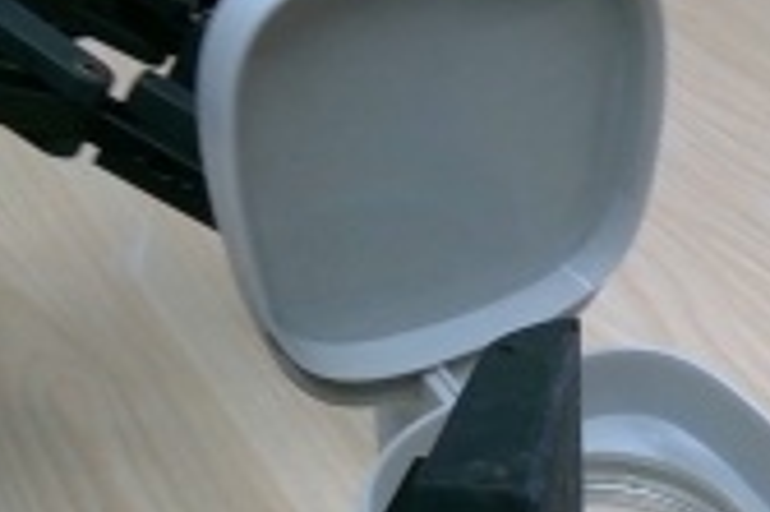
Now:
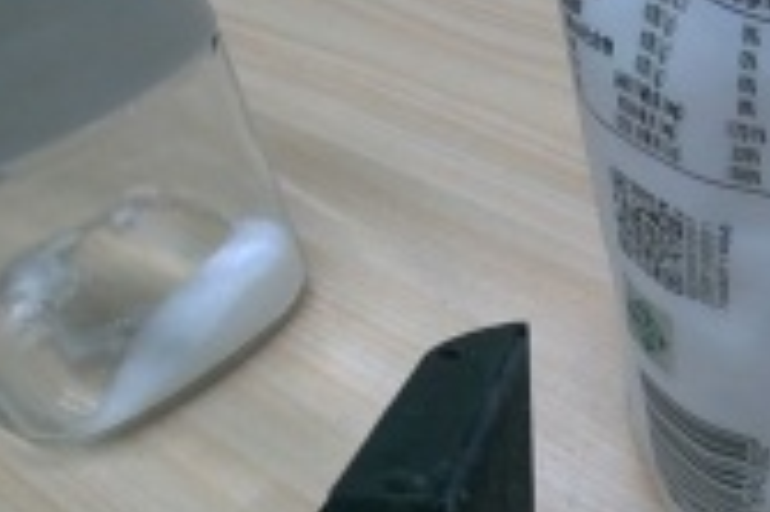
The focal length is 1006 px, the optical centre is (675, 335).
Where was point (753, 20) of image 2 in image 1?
out of view
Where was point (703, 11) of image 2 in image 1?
out of view
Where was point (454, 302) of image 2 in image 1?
out of view
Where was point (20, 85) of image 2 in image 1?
out of view
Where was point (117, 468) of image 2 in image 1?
out of view
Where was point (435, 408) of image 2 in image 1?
on the gripper
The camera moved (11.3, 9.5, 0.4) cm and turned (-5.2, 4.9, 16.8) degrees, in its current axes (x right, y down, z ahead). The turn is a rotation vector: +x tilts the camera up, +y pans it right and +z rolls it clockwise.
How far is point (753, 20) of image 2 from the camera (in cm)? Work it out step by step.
Match in image 1: out of view, so can't triangulate
Depth by eye ≈ 10.4 cm
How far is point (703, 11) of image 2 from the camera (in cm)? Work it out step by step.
Match in image 1: out of view, so can't triangulate
Depth by eye ≈ 10.8 cm
